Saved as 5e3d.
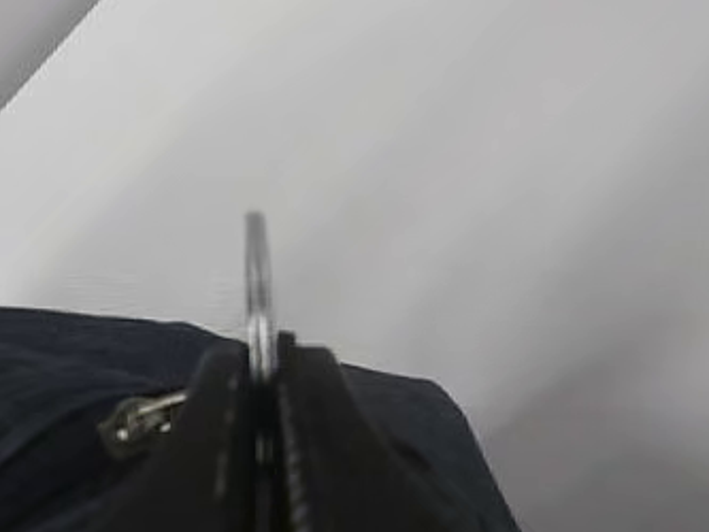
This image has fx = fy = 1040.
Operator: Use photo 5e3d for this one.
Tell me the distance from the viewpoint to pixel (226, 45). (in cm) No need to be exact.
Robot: 61
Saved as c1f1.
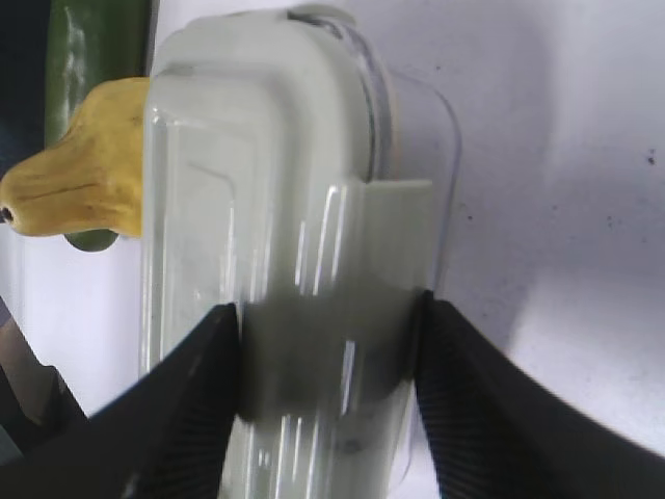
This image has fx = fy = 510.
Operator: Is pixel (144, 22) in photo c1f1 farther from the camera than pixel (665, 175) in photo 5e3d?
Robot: No
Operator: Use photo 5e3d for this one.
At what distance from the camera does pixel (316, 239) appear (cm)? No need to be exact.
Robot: 46
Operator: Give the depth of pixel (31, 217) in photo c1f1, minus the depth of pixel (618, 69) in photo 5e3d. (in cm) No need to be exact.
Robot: -22
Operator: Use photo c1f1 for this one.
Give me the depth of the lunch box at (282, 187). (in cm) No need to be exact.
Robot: 10
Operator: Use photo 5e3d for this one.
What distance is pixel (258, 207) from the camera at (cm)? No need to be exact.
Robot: 49
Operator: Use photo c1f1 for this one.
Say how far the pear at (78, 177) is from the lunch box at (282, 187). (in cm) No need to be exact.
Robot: 12
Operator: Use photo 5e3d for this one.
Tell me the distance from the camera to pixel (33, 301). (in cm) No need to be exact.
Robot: 58
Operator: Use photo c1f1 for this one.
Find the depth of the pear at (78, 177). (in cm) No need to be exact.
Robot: 19
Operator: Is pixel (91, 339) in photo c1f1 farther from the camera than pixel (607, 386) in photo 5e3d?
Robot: Yes
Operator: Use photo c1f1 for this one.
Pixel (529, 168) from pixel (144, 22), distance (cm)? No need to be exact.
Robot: 22
